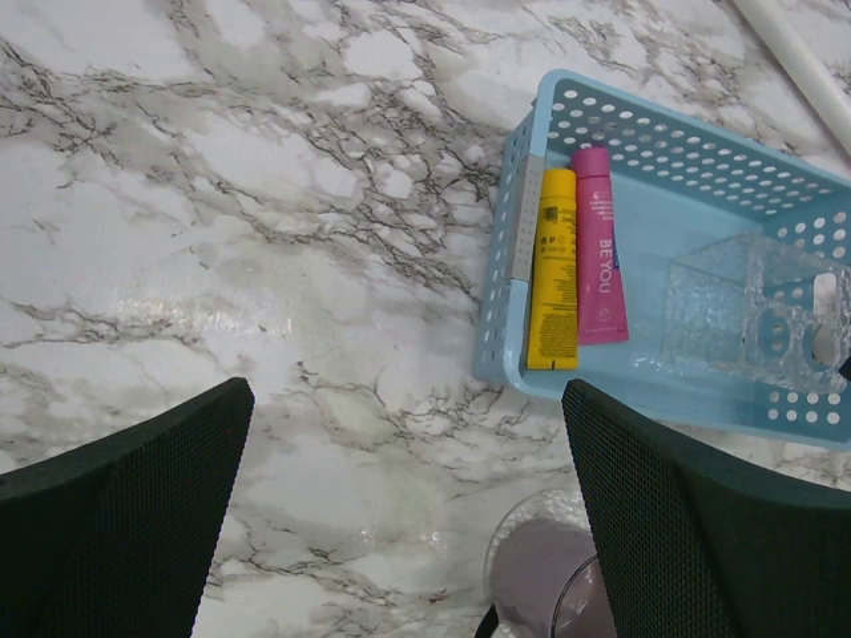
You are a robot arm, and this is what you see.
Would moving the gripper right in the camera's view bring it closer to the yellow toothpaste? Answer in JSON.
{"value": "yes"}
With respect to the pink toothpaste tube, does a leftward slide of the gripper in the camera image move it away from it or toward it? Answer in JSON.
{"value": "away from it"}
